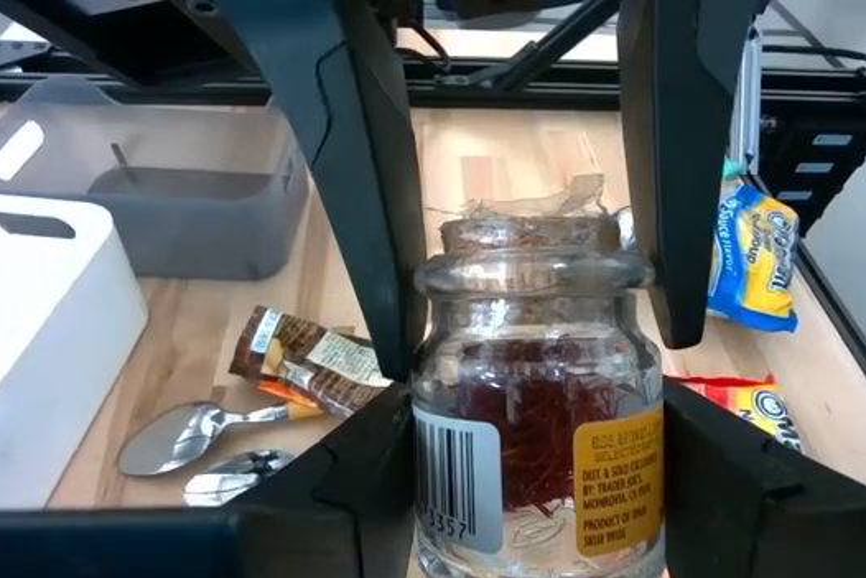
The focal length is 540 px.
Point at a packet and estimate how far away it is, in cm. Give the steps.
Location: (303, 363)
Edges: (298, 404), (325, 330)
Apparent size = √((325 − 298)² + (404 − 330)²) = 79 px
Actual size ≈ 5.0 cm
Depth = focal length × actual size / apparent size = 540 × 5.0 / 79 = 34.2 cm
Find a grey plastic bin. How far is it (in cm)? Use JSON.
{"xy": [191, 170], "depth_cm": 46.0}
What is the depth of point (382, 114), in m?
0.093
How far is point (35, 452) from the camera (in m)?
0.270
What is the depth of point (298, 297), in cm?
39.1
